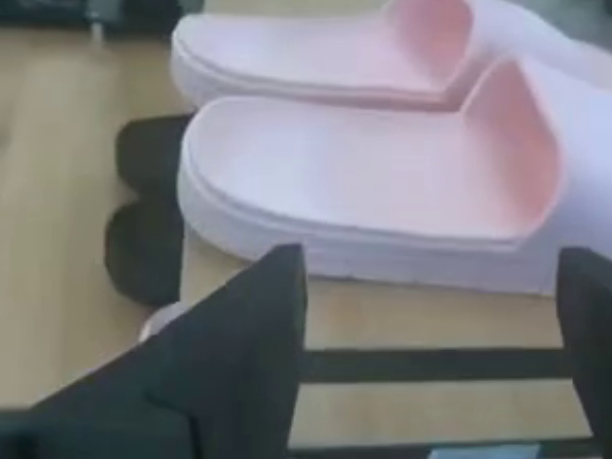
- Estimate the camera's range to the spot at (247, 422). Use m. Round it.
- About 0.08m.
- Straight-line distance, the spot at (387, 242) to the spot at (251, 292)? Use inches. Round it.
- That's roughly 6in.
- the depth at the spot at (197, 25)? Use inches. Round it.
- Roughly 14in.
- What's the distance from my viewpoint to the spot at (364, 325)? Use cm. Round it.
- About 23cm from the camera.
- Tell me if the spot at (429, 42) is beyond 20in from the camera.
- No.
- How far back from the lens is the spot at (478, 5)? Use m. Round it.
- It's 0.32m away.
